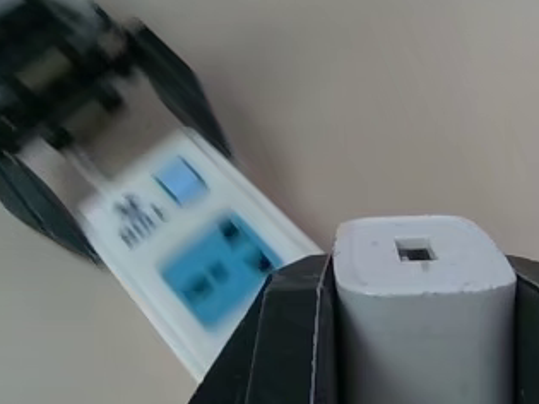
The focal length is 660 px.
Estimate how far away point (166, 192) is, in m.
0.24
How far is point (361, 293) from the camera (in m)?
0.08
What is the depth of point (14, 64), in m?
0.24
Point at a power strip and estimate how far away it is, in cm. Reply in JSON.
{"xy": [187, 233], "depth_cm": 22.7}
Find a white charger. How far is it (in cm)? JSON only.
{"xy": [426, 286], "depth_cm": 7.8}
